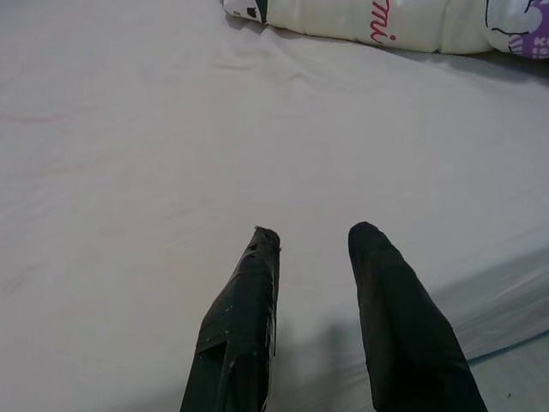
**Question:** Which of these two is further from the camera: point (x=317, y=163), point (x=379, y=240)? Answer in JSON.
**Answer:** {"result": "point (x=317, y=163)"}

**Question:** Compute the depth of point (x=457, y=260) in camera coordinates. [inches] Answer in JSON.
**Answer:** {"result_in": 9.6}

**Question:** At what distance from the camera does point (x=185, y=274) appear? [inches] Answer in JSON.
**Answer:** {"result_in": 10.2}

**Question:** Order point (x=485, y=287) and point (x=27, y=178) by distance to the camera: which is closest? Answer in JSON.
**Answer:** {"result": "point (x=485, y=287)"}

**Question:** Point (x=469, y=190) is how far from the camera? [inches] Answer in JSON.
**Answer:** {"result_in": 10.5}

